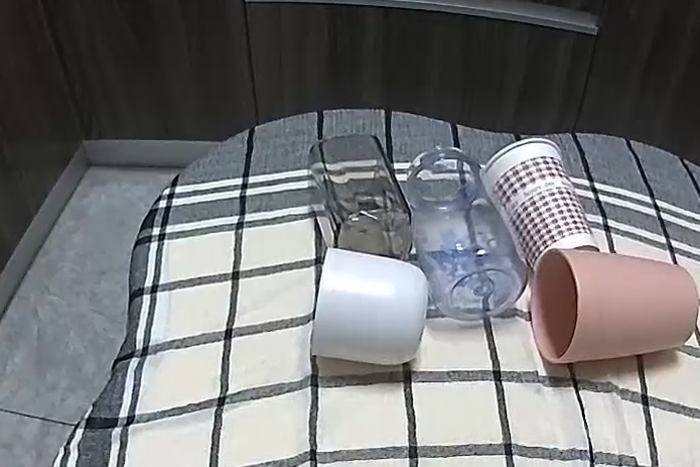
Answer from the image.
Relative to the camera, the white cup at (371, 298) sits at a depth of 13.8 inches.
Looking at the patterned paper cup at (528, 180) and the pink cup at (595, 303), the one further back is the patterned paper cup.
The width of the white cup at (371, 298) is 2.6 inches.
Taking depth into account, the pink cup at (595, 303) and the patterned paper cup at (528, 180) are 4.6 inches apart.
